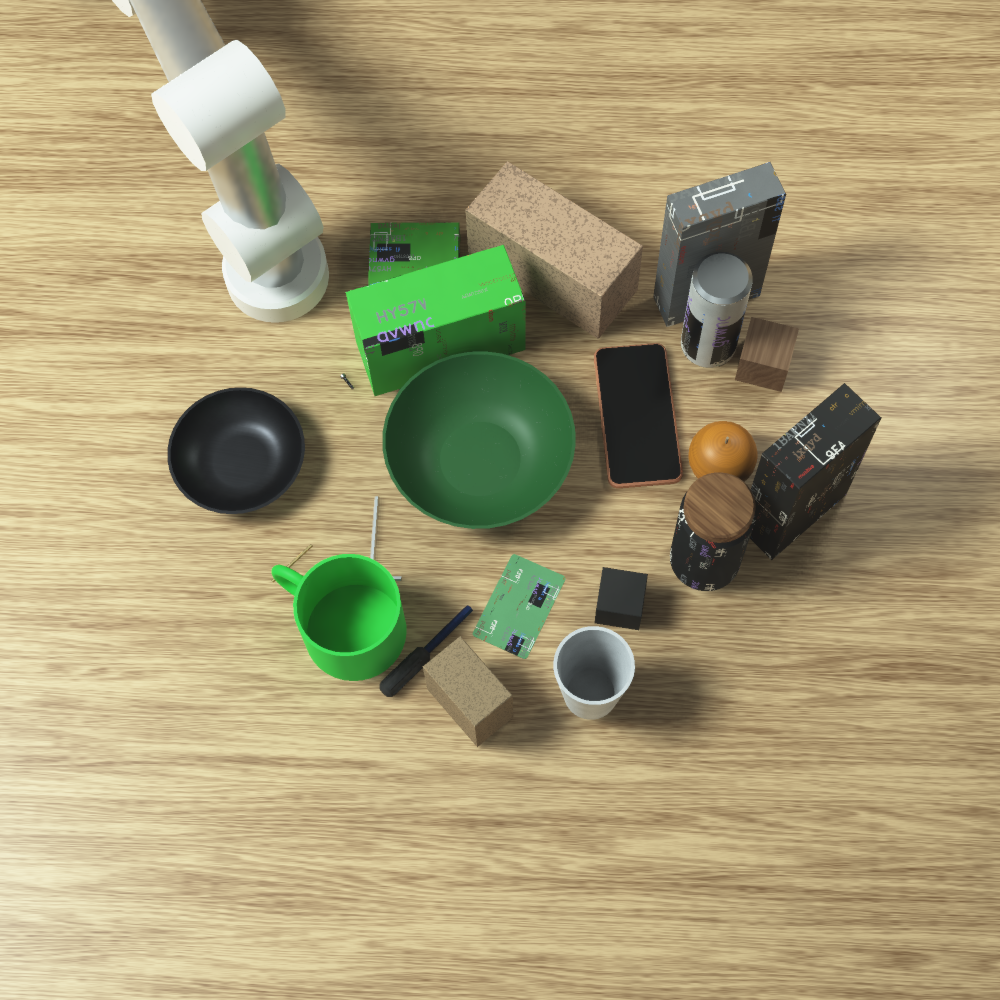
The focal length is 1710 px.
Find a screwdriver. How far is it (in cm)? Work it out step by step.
Location: (418, 658)
Opposite edges: (383, 693), (469, 606)
Span in pixels = √((469 − 383)² + (693 − 606)²) = 122 px
True span ≈ 10.9 cm
Depth = focal length × true span ÷ span in pixels = 1710 × 10.9 ÷ 122 = 152.8 cm
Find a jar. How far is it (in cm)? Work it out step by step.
Location: (712, 531)
Opposite edges: (677, 520), (747, 543)
Span in pixels = √((747 − 677)² + (543 − 520)²) = 74 px
True span ≈ 6.2 cm
Depth = focal length × true span ÷ span in pixels = 1710 × 6.2 ÷ 74 = 143.3 cm
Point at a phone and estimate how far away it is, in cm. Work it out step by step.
Location: (637, 416)
Opposite edges: (601, 419), (674, 411)
Span in pixels = √((674 − 601)² + (419 − 411)²) = 73 px
True span ≈ 6.8 cm
Depth = focal length × true span ÷ span in pixels = 1710 × 6.8 ÷ 73 = 159.3 cm
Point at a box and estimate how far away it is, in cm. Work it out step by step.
Location: (717, 227)
Opposite edges: (658, 264), (778, 224)
Span in pixels = √((778 − 658)² + (264 − 224)²) = 126 px
True span ≈ 11.6 cm
Depth = focal length × true span ÷ span in pixels = 1710 × 11.6 ÷ 126 = 157.4 cm
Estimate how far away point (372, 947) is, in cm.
143.0
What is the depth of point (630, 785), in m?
1.477
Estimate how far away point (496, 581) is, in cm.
154.8
